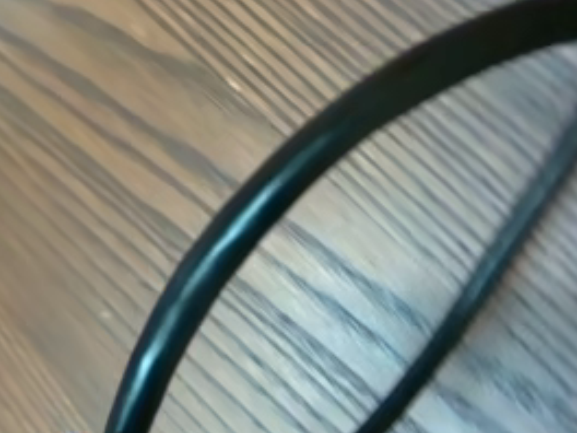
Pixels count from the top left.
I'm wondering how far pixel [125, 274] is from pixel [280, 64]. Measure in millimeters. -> 79 millimeters.
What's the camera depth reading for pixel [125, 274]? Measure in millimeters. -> 206 millimeters.
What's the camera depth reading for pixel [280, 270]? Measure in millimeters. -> 177 millimeters.
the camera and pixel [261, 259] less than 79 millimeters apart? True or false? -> False.
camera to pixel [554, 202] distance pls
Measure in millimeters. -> 143 millimeters.
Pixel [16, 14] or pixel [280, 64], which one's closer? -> Pixel [280, 64].
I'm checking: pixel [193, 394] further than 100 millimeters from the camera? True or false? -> True.
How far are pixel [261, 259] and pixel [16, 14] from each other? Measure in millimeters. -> 113 millimeters.
